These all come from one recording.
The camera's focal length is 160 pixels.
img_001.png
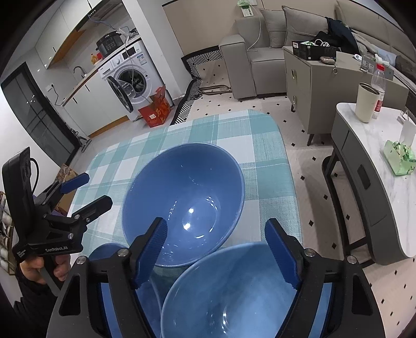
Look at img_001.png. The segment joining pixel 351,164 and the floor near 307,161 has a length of 342 mm.
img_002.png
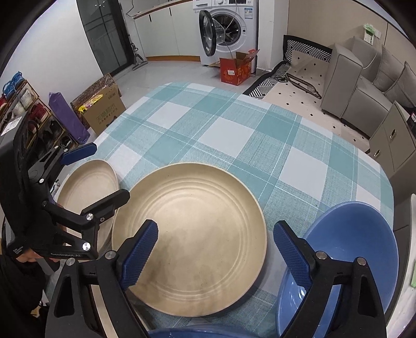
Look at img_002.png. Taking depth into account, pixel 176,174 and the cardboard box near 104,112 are 1129 mm apart.
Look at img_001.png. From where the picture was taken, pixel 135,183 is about 217 mm away.
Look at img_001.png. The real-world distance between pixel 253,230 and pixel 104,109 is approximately 2285 mm.
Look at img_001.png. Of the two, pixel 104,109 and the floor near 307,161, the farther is pixel 104,109.
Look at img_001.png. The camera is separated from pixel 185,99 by 1457 mm.
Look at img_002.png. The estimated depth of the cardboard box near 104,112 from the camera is 884 mm.
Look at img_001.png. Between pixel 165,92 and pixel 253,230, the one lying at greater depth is pixel 165,92.
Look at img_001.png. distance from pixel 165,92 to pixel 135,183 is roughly 1501 mm
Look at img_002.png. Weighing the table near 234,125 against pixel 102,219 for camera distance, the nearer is pixel 102,219.
